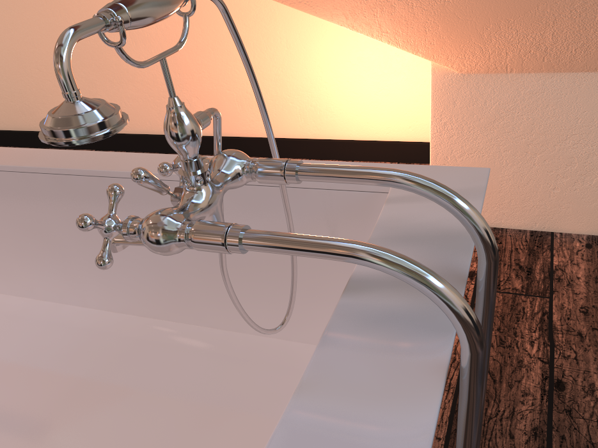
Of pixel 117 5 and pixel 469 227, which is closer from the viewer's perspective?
pixel 117 5

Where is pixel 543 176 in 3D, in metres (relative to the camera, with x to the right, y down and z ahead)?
(0.79, -0.15, 1.85)

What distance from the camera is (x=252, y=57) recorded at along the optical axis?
2.57 m

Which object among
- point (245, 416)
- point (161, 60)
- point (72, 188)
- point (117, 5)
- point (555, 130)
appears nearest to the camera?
point (117, 5)

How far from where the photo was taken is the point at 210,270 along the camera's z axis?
1.19 m

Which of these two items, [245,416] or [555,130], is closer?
[245,416]

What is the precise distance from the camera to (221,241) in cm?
54

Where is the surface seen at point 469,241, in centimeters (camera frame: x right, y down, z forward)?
(23, 2, 77)

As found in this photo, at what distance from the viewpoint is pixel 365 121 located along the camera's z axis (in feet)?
8.38

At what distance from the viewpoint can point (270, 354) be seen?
1.16 metres

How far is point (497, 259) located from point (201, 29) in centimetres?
224

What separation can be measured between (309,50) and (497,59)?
0.99 metres

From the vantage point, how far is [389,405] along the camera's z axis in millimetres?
543

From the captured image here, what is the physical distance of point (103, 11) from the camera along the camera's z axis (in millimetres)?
475

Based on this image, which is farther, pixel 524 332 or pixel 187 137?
pixel 524 332

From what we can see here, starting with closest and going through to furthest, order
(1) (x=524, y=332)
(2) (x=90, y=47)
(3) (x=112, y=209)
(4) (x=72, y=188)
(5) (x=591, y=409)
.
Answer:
(3) (x=112, y=209), (4) (x=72, y=188), (5) (x=591, y=409), (1) (x=524, y=332), (2) (x=90, y=47)

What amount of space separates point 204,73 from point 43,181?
161 centimetres

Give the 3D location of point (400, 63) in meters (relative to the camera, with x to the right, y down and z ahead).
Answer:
(0.42, -0.66, 2.36)

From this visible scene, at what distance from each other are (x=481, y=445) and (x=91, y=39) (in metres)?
2.53

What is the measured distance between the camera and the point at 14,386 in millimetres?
1163

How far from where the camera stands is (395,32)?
1.64 m

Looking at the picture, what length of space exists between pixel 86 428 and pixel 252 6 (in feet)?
6.30

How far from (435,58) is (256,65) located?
3.54 feet
